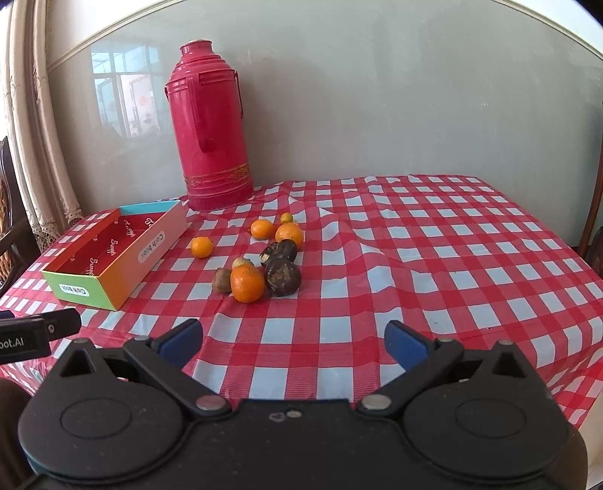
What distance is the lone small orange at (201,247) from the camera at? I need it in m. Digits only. 0.401
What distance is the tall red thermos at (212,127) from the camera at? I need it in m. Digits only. 0.488
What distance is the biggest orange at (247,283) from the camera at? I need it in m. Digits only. 0.301
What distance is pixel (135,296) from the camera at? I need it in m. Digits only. 0.346
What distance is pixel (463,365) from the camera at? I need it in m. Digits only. 0.074
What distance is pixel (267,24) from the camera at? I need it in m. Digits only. 0.488
